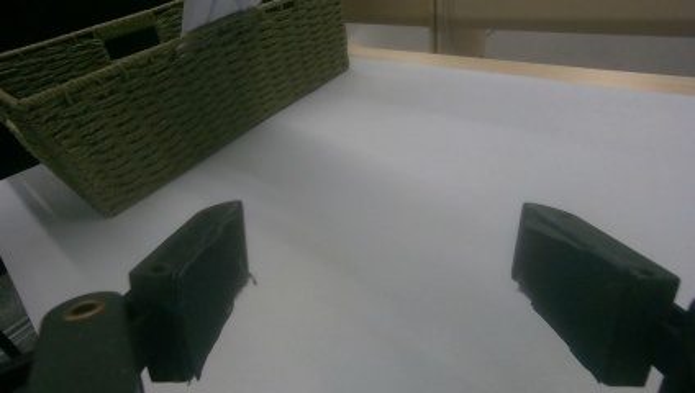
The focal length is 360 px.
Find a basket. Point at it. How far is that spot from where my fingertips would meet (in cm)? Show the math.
Where the fingertips would meet: pixel (374, 223), depth ≈ 11.2 cm
Basket: pixel (163, 105), depth ≈ 34.2 cm
Forward = object depth − fingertip depth = 34.2 − 11.2 = 23.0 cm
Right of the fingertips ≈ -18.6 cm
Down from the fingertips ≈ -9.7 cm
Distance = √(forward² + right² + down²) = √(23.0² + (-18.6)² + (-9.7)²) = 31.1 cm
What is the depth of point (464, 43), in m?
1.802
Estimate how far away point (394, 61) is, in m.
0.529
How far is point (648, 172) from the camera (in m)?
0.270
